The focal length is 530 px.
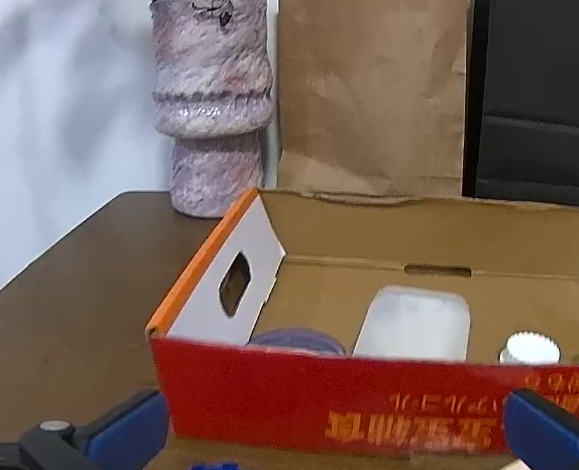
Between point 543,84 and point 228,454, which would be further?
point 543,84

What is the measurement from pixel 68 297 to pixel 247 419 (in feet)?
0.80

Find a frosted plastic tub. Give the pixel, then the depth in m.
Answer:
(416,322), 0.312 m

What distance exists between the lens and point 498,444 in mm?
243

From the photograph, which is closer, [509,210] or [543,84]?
[509,210]

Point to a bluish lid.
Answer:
(297, 340)

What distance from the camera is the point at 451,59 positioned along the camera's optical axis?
51.8 centimetres

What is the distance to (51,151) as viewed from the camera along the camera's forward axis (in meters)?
0.72

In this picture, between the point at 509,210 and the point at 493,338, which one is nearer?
the point at 493,338

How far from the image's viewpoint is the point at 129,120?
685mm

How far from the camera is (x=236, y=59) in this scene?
515 millimetres

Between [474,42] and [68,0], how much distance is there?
1.739ft

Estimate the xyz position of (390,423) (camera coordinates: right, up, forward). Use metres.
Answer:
(0.049, -0.093, 0.246)

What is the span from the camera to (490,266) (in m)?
0.45

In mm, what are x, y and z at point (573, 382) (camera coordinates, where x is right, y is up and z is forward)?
(135, -70, 219)

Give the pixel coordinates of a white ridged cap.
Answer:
(530, 348)

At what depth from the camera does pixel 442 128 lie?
535mm

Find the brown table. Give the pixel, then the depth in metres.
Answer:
(44, 329), 0.383 metres

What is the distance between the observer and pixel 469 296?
41.5cm

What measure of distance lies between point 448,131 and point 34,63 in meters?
0.58

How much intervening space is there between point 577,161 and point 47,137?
69.9 centimetres
